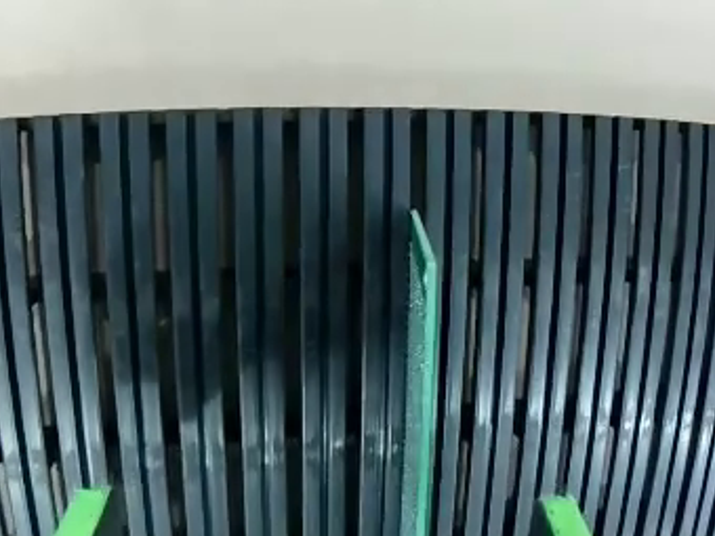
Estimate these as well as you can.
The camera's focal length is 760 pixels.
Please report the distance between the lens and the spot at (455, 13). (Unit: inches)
roughly 7.9 inches

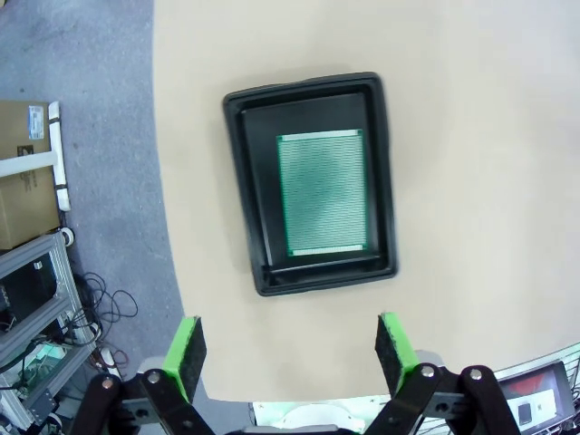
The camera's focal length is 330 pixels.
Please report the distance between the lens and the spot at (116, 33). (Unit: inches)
roughly 40.6 inches

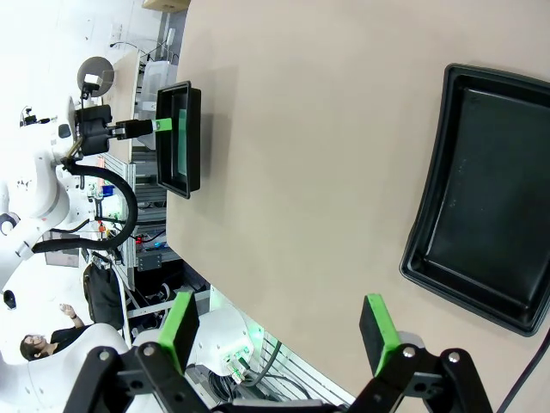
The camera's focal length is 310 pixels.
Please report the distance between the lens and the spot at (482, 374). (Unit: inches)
roughly 8.7 inches

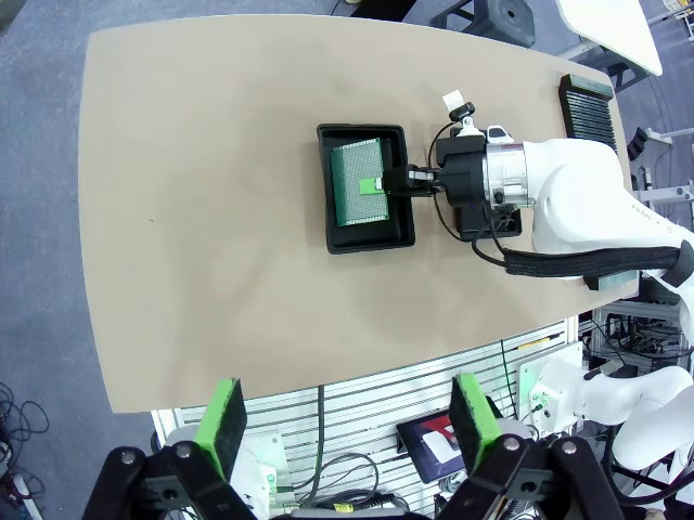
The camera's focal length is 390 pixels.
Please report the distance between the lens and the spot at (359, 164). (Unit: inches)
roughly 21.6 inches

